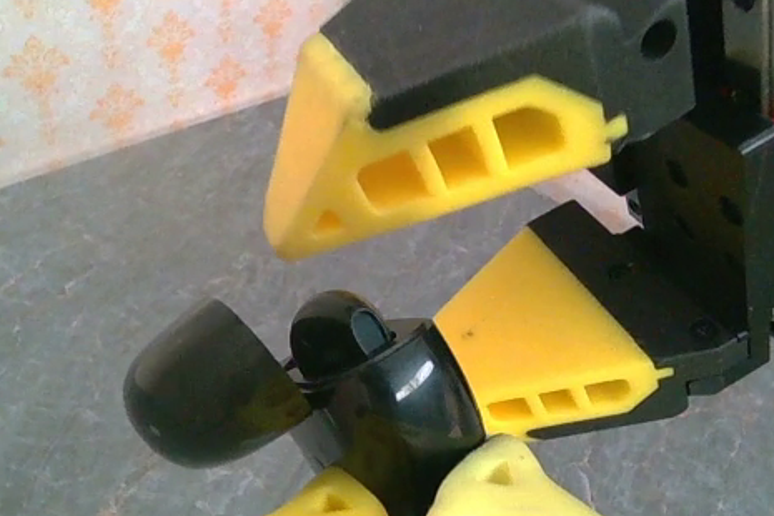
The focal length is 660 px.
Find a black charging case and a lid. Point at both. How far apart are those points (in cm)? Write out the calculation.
Black charging case: at (385, 398), depth ≈ 8.0 cm
Lid: at (210, 406), depth ≈ 7.9 cm
Difference across the image ≈ 2.1 cm
Depth difference = 8.0 − 7.9 = 0.1 cm
Distance = √(difference across the image² + depth difference²) = √(2.1² + 0.1²) = 2.1 cm
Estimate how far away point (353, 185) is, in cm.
10.6
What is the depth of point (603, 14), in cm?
8.8
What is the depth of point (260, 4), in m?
0.755
